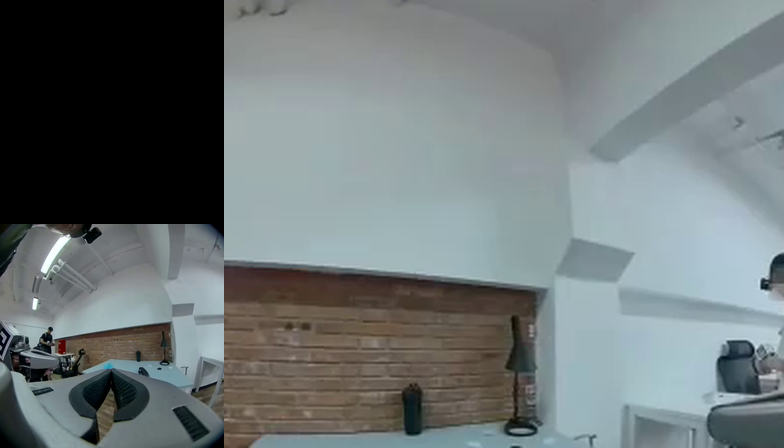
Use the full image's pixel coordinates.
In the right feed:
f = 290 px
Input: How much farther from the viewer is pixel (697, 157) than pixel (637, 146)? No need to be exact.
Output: 1.1 m
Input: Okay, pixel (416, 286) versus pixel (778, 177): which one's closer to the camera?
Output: pixel (416, 286)
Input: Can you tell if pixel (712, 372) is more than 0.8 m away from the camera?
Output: yes
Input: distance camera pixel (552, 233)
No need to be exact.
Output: 1.5 m
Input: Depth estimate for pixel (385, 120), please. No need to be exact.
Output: 1.4 m
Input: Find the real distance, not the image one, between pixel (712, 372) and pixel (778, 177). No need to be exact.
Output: 2.8 m
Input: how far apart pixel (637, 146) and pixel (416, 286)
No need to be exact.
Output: 1.3 m
